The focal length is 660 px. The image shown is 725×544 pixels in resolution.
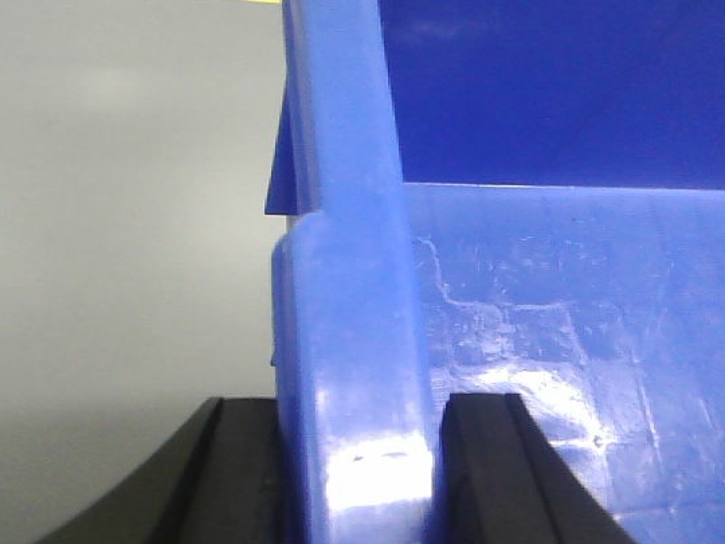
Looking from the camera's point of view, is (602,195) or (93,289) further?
(93,289)

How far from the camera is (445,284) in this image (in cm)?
30.7

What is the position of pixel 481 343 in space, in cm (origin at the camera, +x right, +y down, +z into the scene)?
(5.2, 3.1, 29.8)

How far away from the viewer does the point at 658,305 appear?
1.068 feet

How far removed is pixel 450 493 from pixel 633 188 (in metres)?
0.29

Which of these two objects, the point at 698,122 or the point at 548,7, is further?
the point at 698,122

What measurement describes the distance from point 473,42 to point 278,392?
0.569 feet

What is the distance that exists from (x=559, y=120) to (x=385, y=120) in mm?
193

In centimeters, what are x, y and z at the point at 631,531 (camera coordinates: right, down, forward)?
(11.0, 10.6, 28.4)

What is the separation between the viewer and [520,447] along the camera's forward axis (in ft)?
0.30

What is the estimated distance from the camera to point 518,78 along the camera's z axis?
256 millimetres

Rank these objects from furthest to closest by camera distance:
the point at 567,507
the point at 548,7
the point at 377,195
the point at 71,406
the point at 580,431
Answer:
the point at 71,406 → the point at 580,431 → the point at 548,7 → the point at 377,195 → the point at 567,507

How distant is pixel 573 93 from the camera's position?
0.878ft

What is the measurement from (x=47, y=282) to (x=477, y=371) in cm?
113.1

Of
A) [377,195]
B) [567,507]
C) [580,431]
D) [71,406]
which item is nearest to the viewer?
[567,507]

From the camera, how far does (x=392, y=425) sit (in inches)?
3.70

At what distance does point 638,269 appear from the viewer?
331mm

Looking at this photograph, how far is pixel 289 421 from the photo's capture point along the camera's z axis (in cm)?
9.7

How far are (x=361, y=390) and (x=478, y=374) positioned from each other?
0.20m

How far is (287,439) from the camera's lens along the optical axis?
96 mm

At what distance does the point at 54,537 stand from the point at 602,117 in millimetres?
269

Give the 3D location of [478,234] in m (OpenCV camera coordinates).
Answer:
(0.056, -0.018, 0.325)

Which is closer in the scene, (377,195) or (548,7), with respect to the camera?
(377,195)
